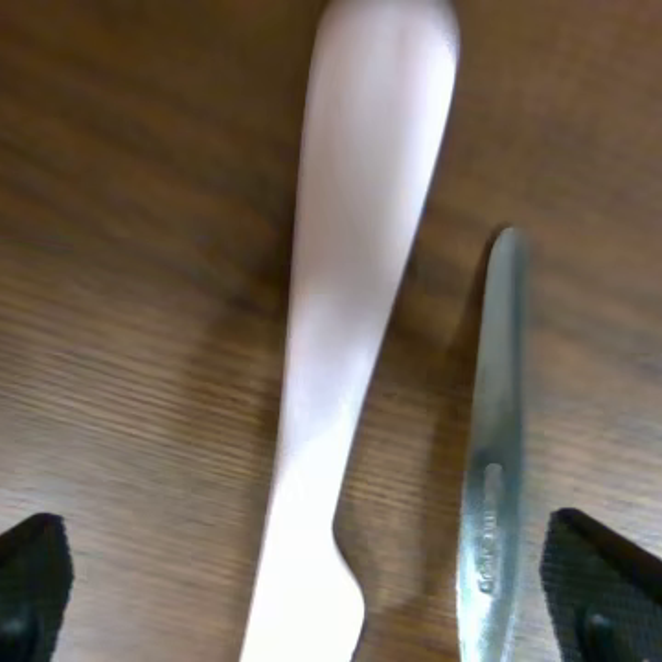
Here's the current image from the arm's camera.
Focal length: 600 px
In which direction and by how much should the end effector translate sideways to align with the knife located at <490, 506>?
Answer: Should be 0.035 meters right.
The knife located at <490, 506> — depth?
Answer: 0.112 meters, roughly.
